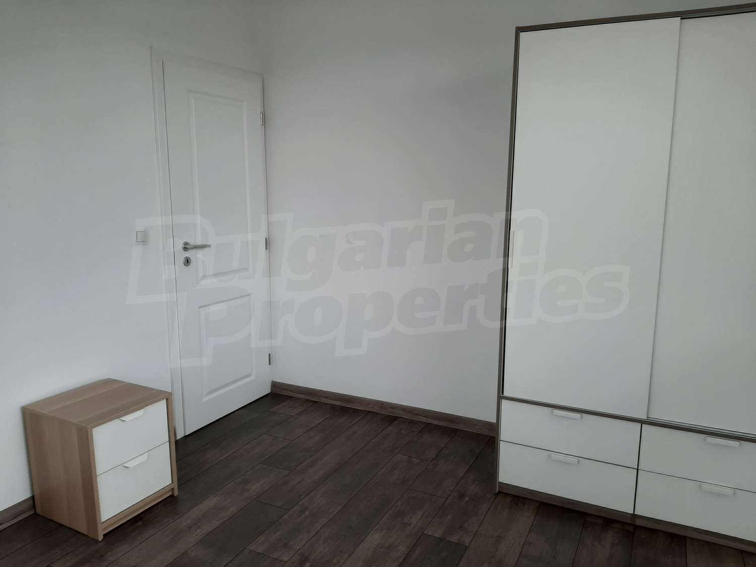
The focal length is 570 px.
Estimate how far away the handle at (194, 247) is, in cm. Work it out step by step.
Edges: (181, 246), (210, 246)
Physical size ≈ 16.2 cm
Size in pixels = 210 − 181 = 29 px
Depth = focal length × physical size ÷ size in pixels = 570 × 16.2 ÷ 29 = 318.4 cm
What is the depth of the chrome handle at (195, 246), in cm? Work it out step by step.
Edges: (181, 246), (210, 246)
Physical size ≈ 16.3 cm
Size in pixels = 210 − 181 = 29 px
Depth = focal length × physical size ÷ size in pixels = 570 × 16.3 ÷ 29 = 320.4 cm
